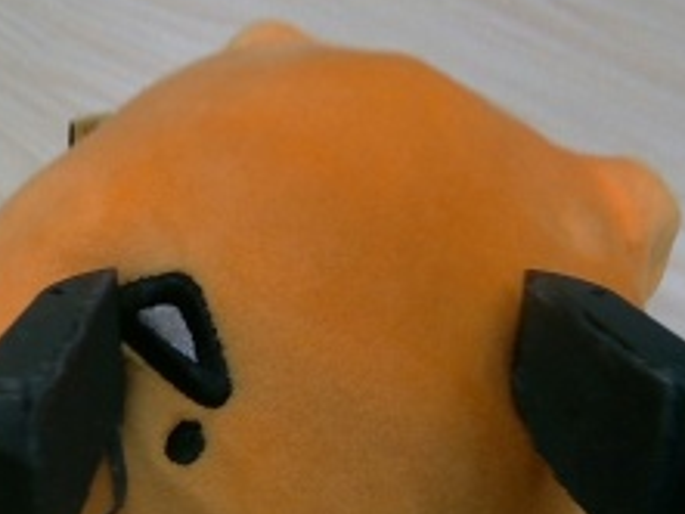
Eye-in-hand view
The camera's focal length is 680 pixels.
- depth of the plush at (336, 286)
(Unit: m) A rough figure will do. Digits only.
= 0.09
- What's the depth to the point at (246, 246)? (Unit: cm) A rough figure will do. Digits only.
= 9
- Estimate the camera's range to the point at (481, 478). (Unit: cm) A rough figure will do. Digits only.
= 9
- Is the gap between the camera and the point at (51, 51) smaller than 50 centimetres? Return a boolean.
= True
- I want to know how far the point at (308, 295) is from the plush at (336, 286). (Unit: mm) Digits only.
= 4
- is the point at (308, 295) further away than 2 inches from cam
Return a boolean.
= True
